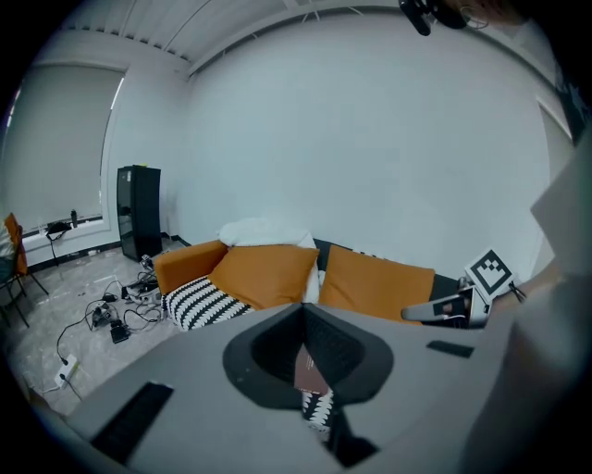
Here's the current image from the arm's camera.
- Give me the range from the camera to point x=227, y=288. Tell me briefly.
- It's roughly 24.4 inches from the lens.
- What distance separates point x=343, y=274 from point x=337, y=207? Tell me briefly.
- About 14.4 inches, straight-line.
- How far from the camera would you say point x=380, y=273 is? Tell me briefly.
- 21.7 inches, roughly.
- In this image, is point x=337, y=207 over 10 inches away from the camera? Answer yes or no.
- yes
- I need to know which is nearer the camera, point x=278, y=159 or point x=184, y=130. Tell me briefly.
- Point x=278, y=159 is the nearer one.
- Which has the larger distance to the camera, point x=286, y=186 or point x=343, y=274? Tell me briefly.
- Farther: point x=286, y=186
